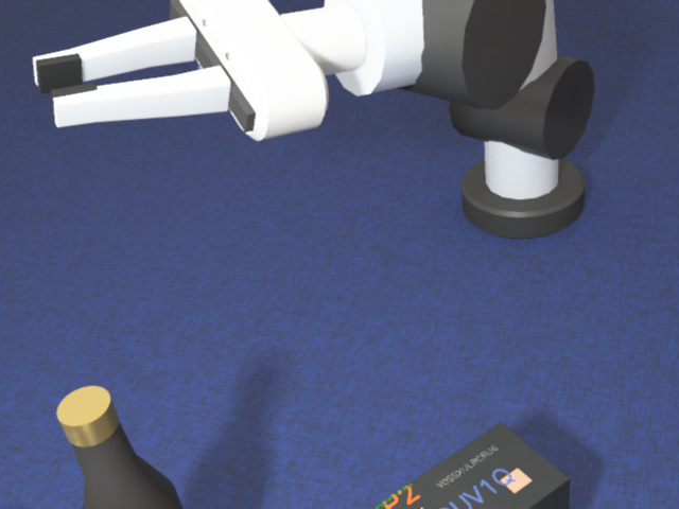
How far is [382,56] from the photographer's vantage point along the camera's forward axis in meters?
0.55

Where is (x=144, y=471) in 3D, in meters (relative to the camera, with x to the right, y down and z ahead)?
(-0.116, 0.129, 0.515)

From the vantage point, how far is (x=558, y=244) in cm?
91.2

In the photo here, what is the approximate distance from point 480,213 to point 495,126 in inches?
4.07

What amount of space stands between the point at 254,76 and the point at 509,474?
304mm

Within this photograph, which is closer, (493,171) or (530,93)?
(530,93)

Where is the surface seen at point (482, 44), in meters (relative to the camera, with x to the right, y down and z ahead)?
(0.091, -0.134, 0.553)

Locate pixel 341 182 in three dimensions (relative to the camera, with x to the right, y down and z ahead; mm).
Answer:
(2, -88, 1067)

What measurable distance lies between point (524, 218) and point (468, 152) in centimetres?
20.2

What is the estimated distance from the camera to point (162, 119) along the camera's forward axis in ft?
4.18

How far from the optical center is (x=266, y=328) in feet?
2.84

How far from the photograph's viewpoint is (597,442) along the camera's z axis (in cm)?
70.0

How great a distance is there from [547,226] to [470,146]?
215 millimetres

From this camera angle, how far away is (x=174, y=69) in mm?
1416

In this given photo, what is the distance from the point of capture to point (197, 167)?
1147 millimetres

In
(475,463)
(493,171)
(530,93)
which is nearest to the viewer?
(475,463)

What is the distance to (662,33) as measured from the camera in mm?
1279

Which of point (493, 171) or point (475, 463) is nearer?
point (475, 463)

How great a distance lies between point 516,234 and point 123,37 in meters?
0.53

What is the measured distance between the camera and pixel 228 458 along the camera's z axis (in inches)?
29.03

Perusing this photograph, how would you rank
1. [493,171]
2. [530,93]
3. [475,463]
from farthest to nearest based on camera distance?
[493,171]
[530,93]
[475,463]

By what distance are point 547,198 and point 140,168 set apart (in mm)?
551
